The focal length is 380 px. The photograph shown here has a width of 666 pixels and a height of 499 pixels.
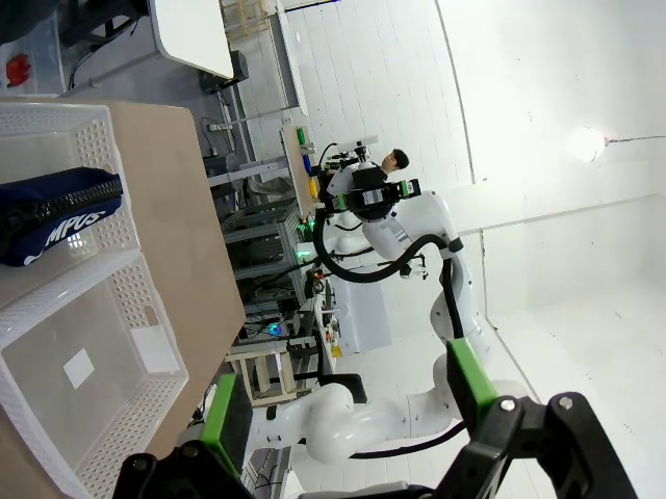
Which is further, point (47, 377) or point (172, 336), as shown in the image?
point (172, 336)

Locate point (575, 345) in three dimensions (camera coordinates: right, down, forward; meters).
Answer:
(2.375, 0.835, 2.967)

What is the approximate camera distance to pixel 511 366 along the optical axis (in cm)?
306.5

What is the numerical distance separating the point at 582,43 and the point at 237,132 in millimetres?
3578

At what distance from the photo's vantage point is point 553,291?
3.64m

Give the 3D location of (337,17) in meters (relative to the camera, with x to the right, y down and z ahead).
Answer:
(0.110, -2.182, 2.944)

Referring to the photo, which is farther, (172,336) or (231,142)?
(231,142)

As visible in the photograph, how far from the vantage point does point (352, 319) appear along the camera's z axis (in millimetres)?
2227

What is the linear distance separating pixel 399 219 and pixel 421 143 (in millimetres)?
2871

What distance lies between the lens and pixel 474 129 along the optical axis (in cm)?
318.5

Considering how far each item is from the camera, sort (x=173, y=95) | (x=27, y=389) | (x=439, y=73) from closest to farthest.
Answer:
(x=27, y=389) → (x=173, y=95) → (x=439, y=73)

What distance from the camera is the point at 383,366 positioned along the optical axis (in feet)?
11.83

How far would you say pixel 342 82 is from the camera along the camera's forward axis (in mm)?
3166

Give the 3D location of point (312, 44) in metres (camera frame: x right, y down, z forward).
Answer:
(-0.116, -1.943, 3.058)

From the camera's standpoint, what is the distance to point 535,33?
275.1cm

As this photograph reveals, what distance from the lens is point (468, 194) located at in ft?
11.19

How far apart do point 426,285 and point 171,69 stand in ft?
10.02

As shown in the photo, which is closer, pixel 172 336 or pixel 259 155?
pixel 172 336

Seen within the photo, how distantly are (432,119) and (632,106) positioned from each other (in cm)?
233.2

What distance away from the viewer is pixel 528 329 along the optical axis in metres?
3.48

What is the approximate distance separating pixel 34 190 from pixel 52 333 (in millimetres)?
182

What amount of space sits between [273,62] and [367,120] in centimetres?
103.1

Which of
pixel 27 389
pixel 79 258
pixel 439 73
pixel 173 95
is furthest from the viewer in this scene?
pixel 439 73
